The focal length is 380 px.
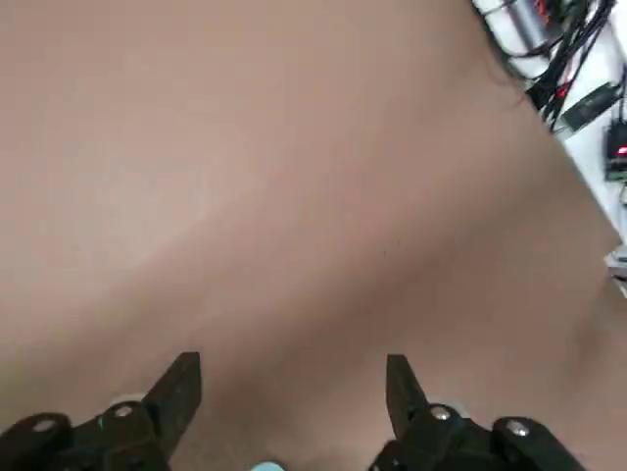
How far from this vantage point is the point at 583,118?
546 mm

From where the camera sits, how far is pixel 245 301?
21.45 inches

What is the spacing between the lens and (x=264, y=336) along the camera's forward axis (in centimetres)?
54.9

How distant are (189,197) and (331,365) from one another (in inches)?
12.42

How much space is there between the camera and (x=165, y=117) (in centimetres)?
52.2

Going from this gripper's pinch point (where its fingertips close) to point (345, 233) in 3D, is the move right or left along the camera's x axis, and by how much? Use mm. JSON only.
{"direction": "right", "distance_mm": 51}

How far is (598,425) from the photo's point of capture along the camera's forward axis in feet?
1.920

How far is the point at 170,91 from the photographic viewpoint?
1.707 feet

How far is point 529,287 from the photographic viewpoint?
1.851 ft

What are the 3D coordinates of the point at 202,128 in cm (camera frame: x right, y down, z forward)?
(-15.7, -15.6, 52.6)

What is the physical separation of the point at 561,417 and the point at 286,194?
54.2 centimetres

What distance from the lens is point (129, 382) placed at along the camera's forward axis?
0.544m

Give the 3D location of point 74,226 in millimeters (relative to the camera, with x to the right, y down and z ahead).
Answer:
(-335, -20, 526)

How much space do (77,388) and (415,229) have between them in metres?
0.537

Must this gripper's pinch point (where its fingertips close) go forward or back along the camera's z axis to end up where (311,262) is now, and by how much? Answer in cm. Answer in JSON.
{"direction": "forward", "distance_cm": 39.0}

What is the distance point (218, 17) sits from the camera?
20.38 inches

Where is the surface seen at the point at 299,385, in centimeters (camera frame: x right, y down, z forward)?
(-2.3, 21.2, 55.7)

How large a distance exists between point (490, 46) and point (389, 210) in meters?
0.274

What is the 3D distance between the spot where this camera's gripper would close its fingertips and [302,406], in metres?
0.448

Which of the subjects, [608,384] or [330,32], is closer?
[330,32]

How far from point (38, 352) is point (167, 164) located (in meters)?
0.324

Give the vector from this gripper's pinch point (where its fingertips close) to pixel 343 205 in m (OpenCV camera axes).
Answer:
(0.048, -0.101, 0.387)

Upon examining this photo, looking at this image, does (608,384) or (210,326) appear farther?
(608,384)

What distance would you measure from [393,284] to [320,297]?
107 mm
